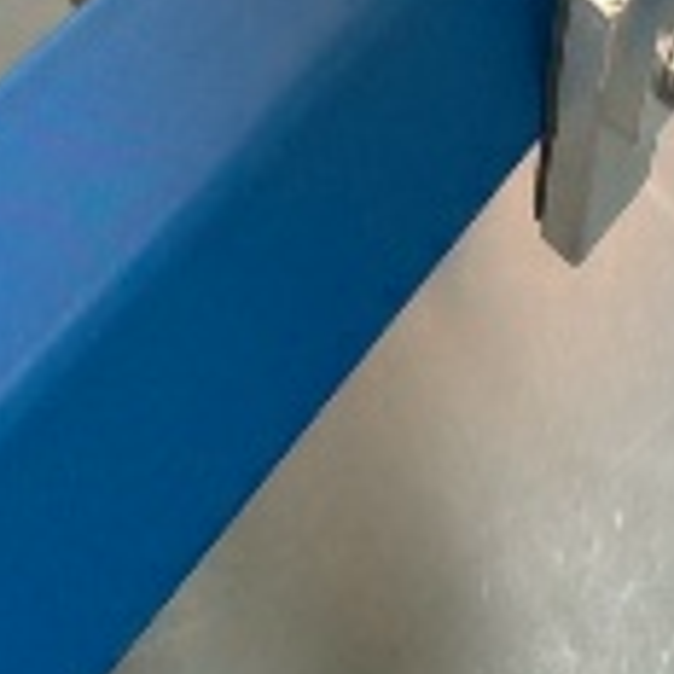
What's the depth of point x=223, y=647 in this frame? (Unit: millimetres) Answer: 261
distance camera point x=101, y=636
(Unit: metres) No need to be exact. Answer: 0.11
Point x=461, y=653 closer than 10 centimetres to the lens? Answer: No
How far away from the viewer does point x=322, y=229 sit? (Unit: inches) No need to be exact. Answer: 4
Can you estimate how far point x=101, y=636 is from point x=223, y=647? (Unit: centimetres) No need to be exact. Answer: 16
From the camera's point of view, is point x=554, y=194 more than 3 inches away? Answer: Yes
